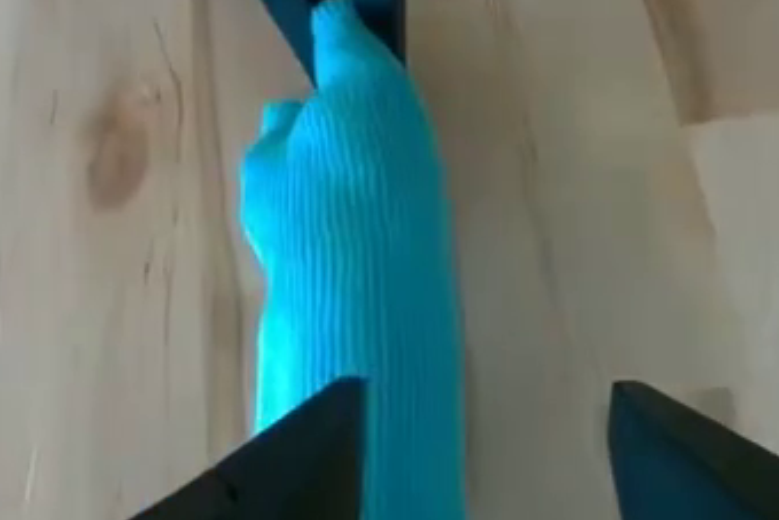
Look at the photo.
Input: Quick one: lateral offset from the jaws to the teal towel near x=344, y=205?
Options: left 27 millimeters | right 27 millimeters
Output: left 27 millimeters
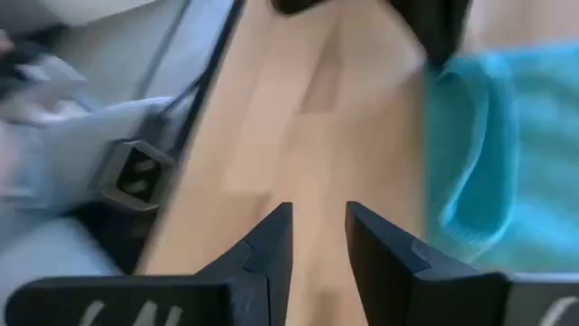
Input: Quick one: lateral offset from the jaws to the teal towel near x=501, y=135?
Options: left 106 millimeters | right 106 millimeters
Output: right 106 millimeters
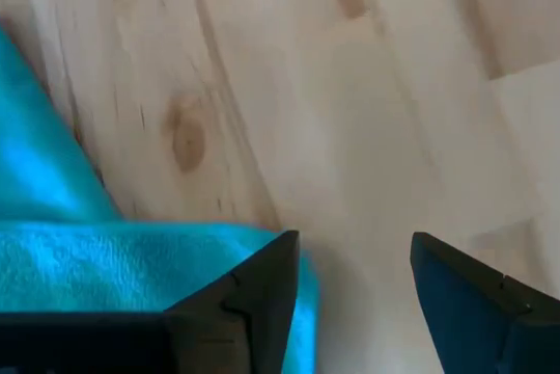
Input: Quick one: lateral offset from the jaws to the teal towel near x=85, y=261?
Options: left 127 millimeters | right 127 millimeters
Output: left 127 millimeters
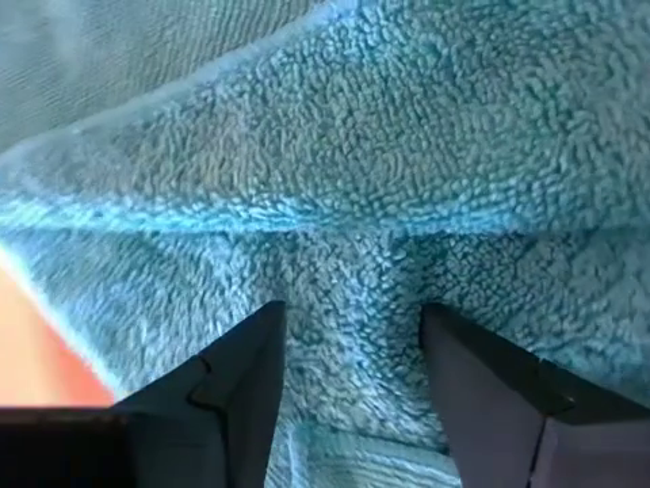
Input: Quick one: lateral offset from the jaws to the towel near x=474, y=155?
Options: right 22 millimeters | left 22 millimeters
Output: right 22 millimeters
